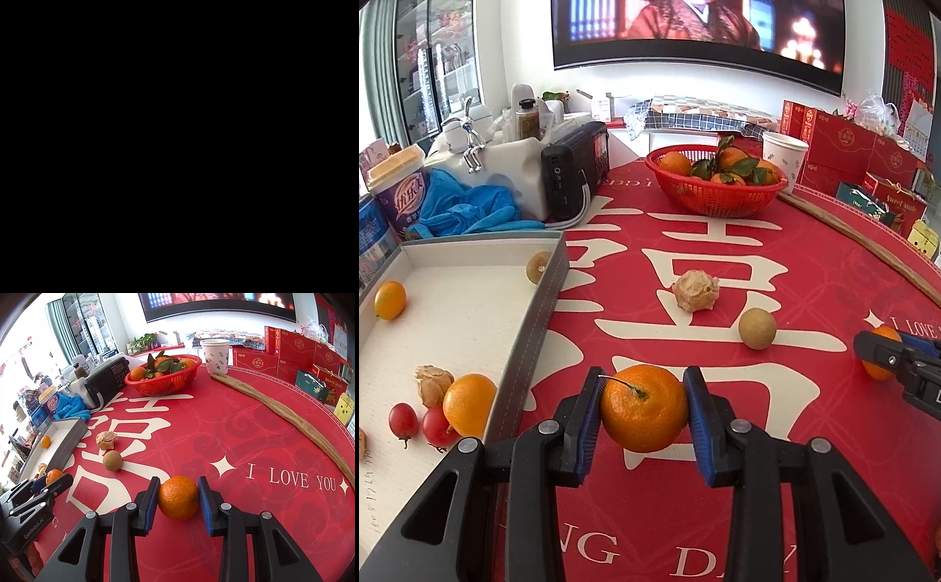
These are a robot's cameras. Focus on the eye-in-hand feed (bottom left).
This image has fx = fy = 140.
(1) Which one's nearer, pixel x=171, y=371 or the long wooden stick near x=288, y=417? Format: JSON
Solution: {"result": "long wooden stick near x=288, y=417"}
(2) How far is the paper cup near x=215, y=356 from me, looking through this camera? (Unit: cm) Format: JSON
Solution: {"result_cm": 25.0}
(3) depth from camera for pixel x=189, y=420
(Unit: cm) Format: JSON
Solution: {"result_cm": 20.0}
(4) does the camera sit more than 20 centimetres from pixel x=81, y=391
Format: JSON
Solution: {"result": true}
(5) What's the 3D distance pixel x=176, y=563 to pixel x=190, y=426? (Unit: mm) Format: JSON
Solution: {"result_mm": 166}
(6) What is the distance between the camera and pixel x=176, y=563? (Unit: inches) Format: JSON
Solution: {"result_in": 3.4}
